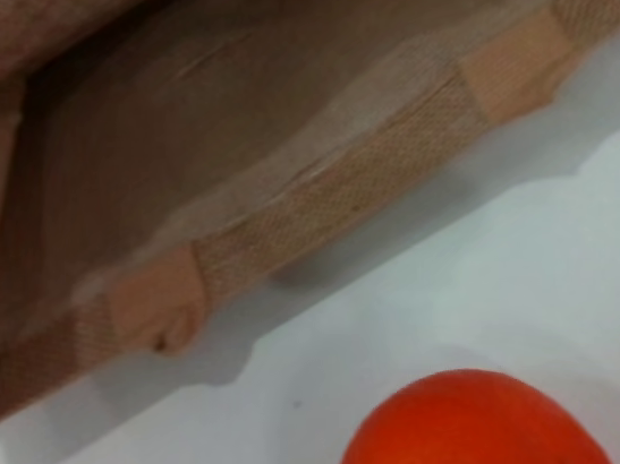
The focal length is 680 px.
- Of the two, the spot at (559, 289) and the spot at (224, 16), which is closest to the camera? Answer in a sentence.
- Of the spot at (559, 289) and the spot at (224, 16), nearest the camera position is the spot at (559, 289).
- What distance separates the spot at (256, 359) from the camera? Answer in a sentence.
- The distance between the lens and the spot at (256, 359) is 270 mm.
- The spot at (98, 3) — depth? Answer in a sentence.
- The camera sees the spot at (98, 3) at a depth of 280 mm.
